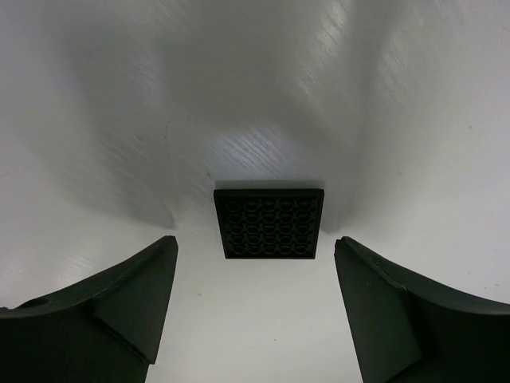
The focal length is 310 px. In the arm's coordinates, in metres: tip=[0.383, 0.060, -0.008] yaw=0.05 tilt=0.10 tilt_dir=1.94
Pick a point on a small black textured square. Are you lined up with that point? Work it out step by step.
Small black textured square: pixel (266, 223)
Spot straight below the gripper: (255, 231)
Error right in the image ≈ 0.005 m
Error up in the image ≈ 0.005 m
Image right, in the arm's axes = (cos(yaw), sin(yaw)) = (cos(0.05), sin(0.05)) = (0.999, 0.050)
Image up, in the arm's axes = (-sin(yaw), cos(yaw)) = (-0.050, 0.999)
Move = error right × image right + error up × image up = 0.005 × (0.999, 0.050) + 0.005 × (-0.050, 0.999) = (0.005, 0.005) m
Target = tip + move = (0.383, 0.060) + (0.005, 0.005) = (0.388, 0.065) m
Distance to move = √(0.005² + 0.005²) = 0.007 m
Lined up (within 0.02 m)? 0.007 < 0.02, so yes
